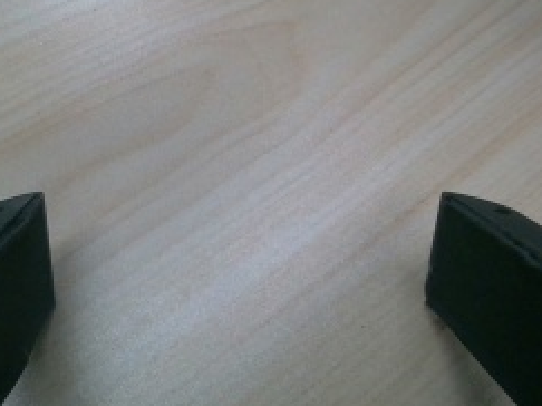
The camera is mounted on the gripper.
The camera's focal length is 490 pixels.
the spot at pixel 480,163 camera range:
13.2 centimeters
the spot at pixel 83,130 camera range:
12.0 centimeters
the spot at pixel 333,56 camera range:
14.3 centimeters
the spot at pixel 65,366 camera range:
9.4 centimeters
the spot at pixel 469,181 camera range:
12.9 centimeters
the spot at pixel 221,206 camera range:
11.6 centimeters
